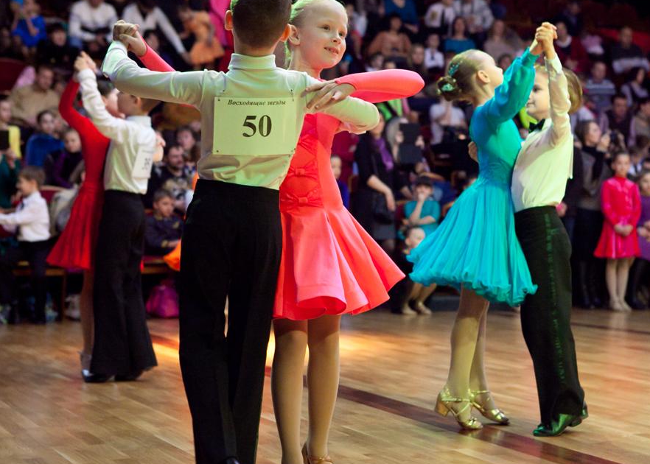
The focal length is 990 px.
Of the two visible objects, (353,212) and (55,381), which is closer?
(55,381)

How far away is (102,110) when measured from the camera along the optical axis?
4.81m

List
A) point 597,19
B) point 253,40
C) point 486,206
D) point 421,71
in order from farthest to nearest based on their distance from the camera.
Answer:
point 597,19 → point 421,71 → point 486,206 → point 253,40

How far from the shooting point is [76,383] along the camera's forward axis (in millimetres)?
4905

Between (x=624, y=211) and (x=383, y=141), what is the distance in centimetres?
234

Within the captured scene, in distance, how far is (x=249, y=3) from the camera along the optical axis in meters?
2.59

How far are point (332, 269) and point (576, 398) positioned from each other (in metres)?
1.49

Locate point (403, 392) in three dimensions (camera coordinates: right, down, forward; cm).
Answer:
(37, 77, 472)

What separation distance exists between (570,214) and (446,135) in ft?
5.54

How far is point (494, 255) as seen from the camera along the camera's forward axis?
12.4 feet

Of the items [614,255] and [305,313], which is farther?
[614,255]

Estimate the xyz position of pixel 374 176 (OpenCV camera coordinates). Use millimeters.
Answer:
(435, -493, 8809)

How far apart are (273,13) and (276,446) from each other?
1.65 meters

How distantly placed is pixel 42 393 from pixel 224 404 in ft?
7.36

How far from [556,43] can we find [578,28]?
81cm

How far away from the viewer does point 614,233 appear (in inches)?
364

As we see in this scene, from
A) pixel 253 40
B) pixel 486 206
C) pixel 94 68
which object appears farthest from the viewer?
pixel 94 68

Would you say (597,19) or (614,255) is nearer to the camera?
(614,255)

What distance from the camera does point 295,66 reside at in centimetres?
295

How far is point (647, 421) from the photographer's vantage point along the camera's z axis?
4.09 metres

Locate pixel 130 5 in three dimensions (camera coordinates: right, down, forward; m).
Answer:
(-2.01, -2.35, 10.35)

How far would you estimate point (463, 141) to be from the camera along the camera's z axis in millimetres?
9655

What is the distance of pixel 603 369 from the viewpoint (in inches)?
217
